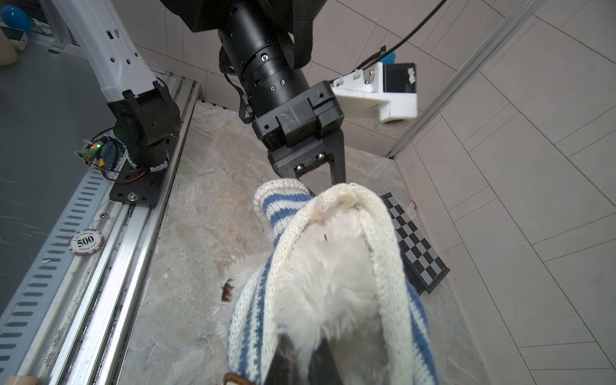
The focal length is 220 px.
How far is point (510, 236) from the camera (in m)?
0.512
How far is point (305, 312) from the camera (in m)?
0.078
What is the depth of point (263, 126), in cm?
15.9
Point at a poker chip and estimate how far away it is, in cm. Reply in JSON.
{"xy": [86, 242], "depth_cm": 32.7}
